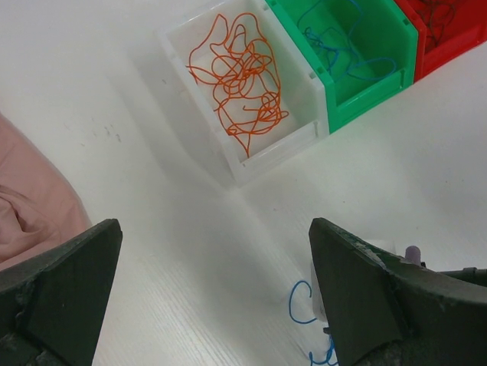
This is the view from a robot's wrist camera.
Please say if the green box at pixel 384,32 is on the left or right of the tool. right
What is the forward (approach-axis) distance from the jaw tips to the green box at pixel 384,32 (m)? 0.284
